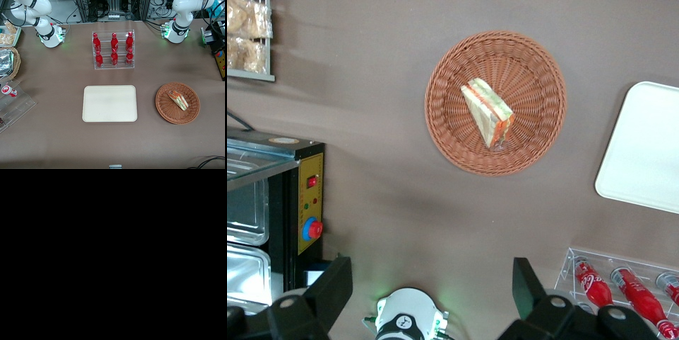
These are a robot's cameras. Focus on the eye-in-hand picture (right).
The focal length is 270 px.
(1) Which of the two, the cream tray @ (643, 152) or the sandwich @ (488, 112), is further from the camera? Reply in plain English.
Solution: From the camera's viewpoint, the farther of the cream tray @ (643, 152) and the sandwich @ (488, 112) is the cream tray.
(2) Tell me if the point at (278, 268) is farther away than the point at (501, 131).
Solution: Yes.
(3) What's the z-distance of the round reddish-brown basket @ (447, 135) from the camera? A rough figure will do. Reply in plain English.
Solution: The estimated depth of the round reddish-brown basket @ (447, 135) from the camera is 62 cm.
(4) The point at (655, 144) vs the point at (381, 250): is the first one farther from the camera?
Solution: No.
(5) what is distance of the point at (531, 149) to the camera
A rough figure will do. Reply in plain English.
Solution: In this image, the depth of the point at (531, 149) is roughly 60 cm.
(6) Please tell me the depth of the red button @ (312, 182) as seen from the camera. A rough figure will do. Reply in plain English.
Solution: The z-distance from the camera to the red button @ (312, 182) is 64 cm.
